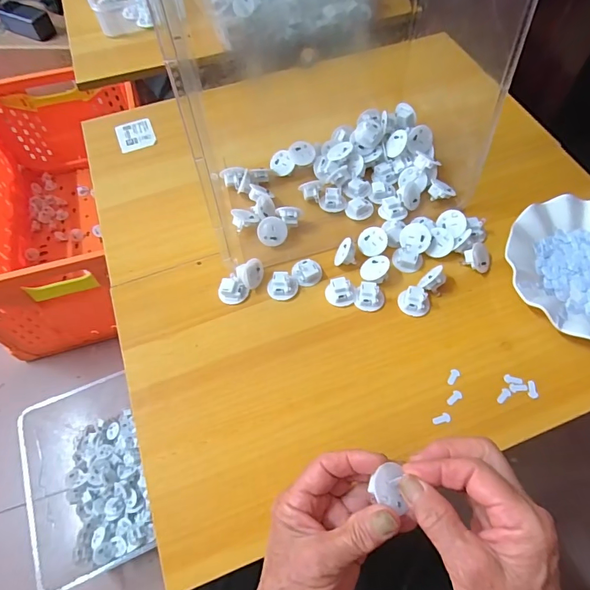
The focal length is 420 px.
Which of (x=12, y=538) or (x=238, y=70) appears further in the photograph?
(x=12, y=538)

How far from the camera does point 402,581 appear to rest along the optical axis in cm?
37.0

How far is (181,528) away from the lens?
13.59 inches

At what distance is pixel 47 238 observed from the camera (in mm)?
1106

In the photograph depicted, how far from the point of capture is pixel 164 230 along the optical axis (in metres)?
0.487

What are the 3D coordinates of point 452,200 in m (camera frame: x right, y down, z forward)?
(0.188, -0.112, 0.496)

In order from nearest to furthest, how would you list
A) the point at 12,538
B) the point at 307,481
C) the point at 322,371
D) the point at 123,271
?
the point at 307,481
the point at 322,371
the point at 123,271
the point at 12,538

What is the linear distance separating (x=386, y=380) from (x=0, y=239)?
989 mm

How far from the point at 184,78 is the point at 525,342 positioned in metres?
0.441

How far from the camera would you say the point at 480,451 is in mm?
284

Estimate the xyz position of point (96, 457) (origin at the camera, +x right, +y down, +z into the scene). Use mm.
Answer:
(-382, 312, 801)

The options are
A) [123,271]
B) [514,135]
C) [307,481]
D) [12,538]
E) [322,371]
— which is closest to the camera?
[307,481]

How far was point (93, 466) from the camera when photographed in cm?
77.9

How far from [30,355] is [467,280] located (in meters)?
0.931

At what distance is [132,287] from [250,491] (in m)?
0.243

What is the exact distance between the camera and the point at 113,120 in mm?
599

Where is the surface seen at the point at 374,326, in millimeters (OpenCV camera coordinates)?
(82, 33, 431)

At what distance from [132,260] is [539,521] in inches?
16.84

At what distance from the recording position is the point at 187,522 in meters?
0.348

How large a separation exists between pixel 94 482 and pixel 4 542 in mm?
240

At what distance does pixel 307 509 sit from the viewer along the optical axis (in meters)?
0.296

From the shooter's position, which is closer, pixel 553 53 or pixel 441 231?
pixel 441 231

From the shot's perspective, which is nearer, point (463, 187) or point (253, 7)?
point (463, 187)
